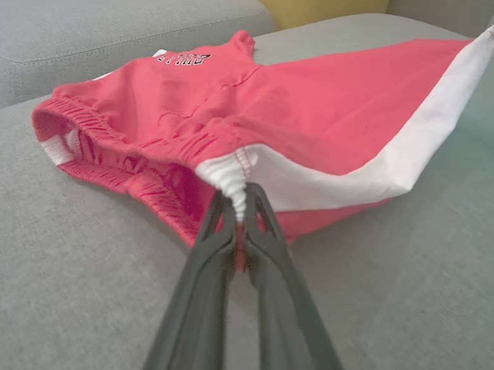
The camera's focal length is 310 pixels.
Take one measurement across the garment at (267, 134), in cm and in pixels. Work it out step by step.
Real size ≈ 28.1 cm
Opposite edges: (42, 147), (454, 125)
Size in the image = √((454 − 42)² + (147 − 125)²) = 413 px
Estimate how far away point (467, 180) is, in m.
0.23
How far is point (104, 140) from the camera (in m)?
0.18
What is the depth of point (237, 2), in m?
0.64
